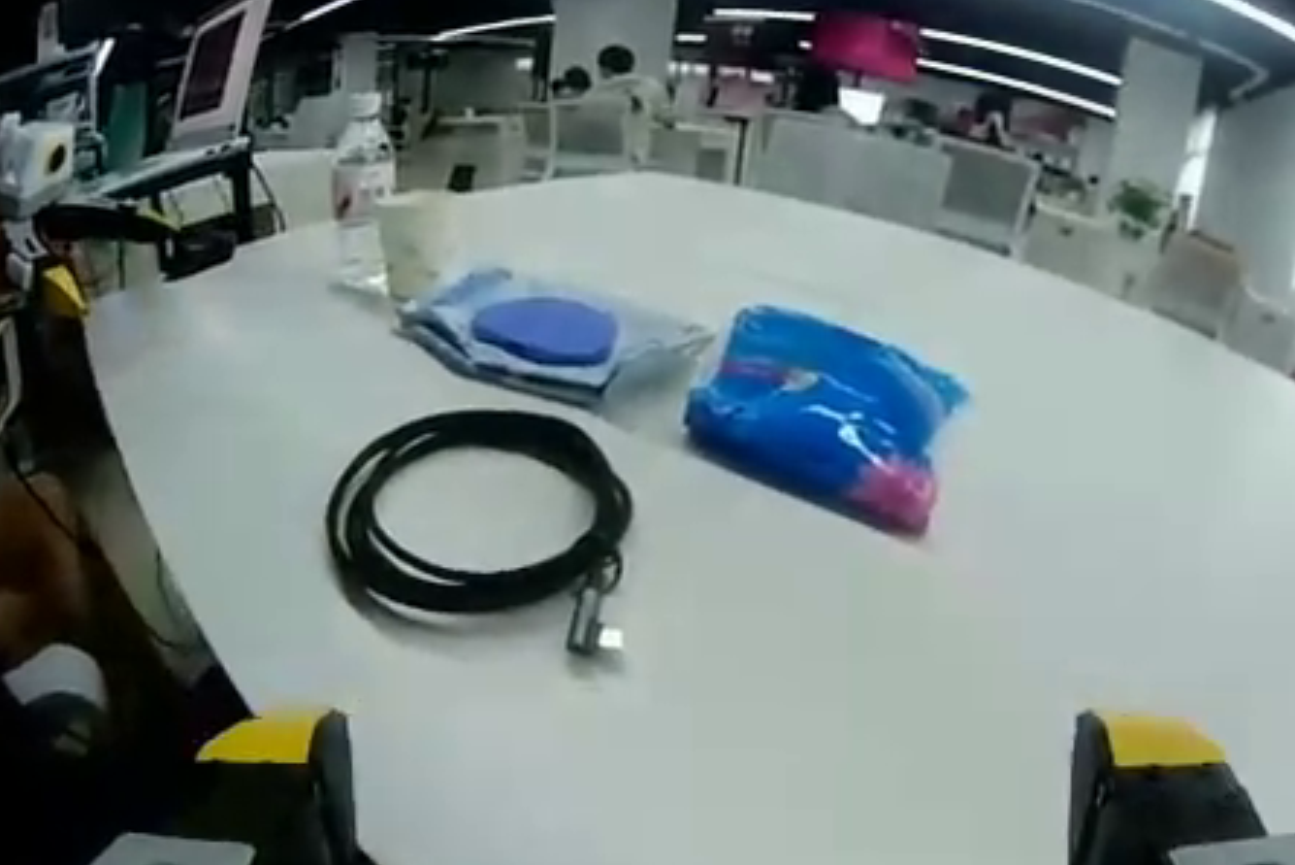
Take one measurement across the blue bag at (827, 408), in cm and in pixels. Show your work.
Actual size: about 8.8 cm
Edge pixels: (796, 493), (857, 332)
Apparent size = sqrt((857 - 796)^2 + (493 - 332)^2) = 172 px
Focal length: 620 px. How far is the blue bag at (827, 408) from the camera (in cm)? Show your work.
Distance from the camera = focal length * actual size / apparent size = 620 * 8.8 / 172 = 31.7 cm
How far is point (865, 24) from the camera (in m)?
2.72
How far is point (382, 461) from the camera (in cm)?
26.2
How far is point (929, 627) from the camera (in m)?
0.23
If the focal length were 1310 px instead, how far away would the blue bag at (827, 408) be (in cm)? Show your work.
Distance from the camera = focal length * actual size / apparent size = 1310 * 8.8 / 172 = 67.0 cm
